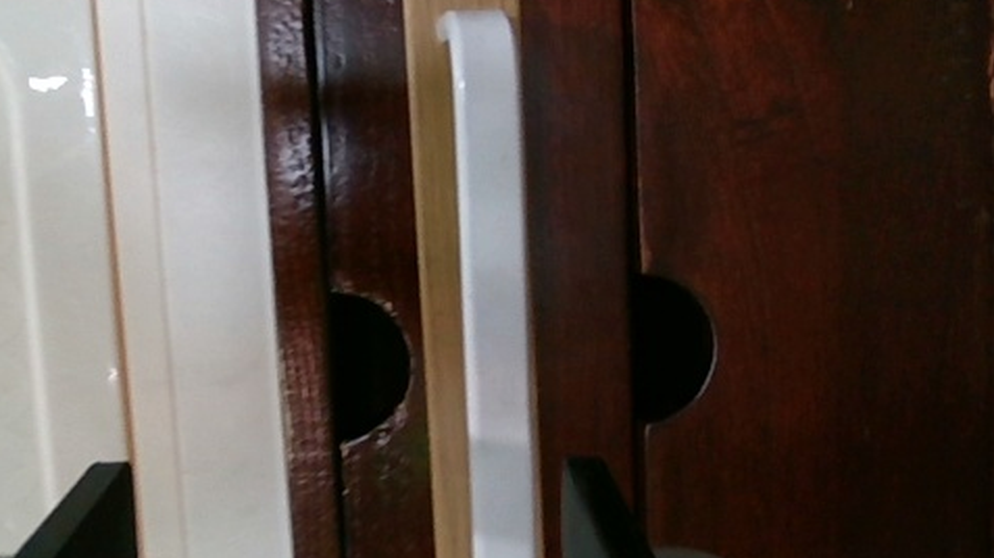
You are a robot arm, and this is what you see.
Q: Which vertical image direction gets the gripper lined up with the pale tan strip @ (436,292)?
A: up
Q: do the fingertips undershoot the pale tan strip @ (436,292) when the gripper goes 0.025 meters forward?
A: yep
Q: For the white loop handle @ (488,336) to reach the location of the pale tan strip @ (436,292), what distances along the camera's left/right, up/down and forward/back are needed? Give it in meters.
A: left: 0.011 meters; up: 0.006 meters; forward: 0.027 meters
